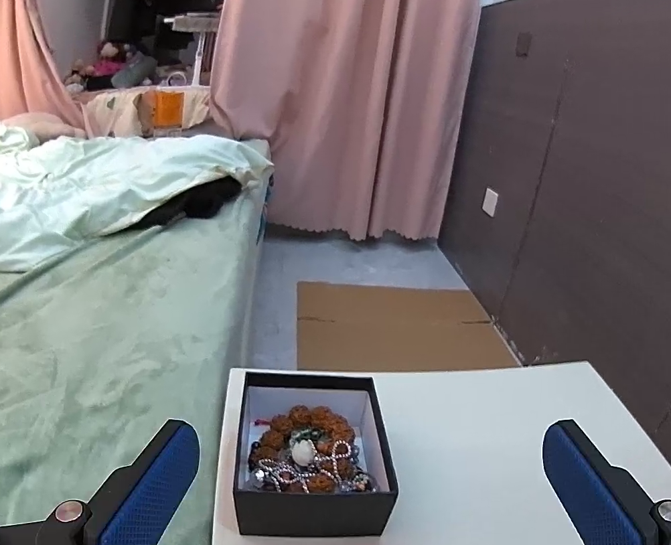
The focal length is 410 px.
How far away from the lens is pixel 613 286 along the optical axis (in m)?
0.801

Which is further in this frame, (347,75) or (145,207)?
(347,75)

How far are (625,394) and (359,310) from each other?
87.0 centimetres

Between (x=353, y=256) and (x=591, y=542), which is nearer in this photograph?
(x=591, y=542)

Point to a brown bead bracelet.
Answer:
(309, 423)

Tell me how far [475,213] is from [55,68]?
1.928 metres

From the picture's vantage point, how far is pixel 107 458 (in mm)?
279

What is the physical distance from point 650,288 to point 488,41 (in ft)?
4.137

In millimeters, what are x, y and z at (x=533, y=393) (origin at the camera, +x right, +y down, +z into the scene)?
(217, 132, 403)

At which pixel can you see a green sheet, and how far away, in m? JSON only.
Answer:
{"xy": [29, 372], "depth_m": 0.343}

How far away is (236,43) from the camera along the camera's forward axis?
1.301m

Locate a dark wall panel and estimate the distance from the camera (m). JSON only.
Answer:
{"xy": [665, 171], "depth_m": 0.639}

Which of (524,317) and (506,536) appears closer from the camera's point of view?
(506,536)

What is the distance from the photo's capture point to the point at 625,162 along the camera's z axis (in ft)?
2.503

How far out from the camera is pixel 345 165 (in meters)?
1.677

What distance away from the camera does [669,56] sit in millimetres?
584

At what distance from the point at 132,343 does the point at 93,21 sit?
8.006 ft

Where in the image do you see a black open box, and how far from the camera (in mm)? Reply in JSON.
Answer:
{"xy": [315, 510], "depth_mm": 228}

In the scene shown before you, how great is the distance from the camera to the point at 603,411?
1.220 feet

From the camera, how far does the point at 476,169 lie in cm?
156.0

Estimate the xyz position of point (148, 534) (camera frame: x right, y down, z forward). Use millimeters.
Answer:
(-43, 57, 72)
